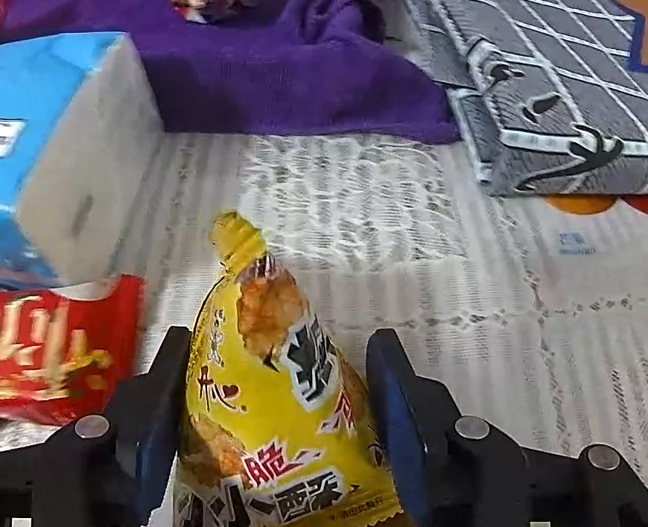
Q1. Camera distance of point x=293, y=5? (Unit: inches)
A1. Close to 9.0 in.

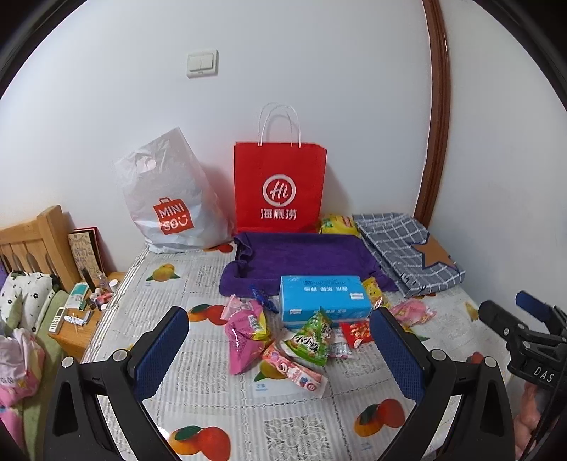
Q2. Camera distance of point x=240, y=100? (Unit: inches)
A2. Close to 19.7 in.

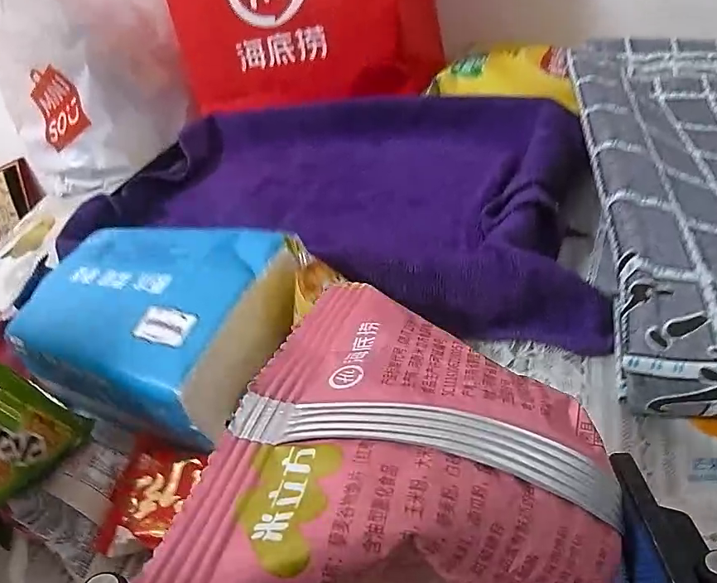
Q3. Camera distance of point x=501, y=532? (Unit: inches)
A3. Close to 2.6 in.

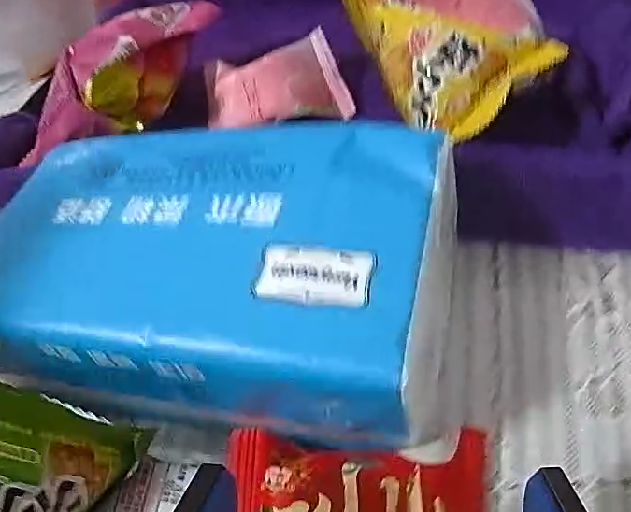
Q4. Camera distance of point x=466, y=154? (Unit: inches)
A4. Close to 7.2 in.

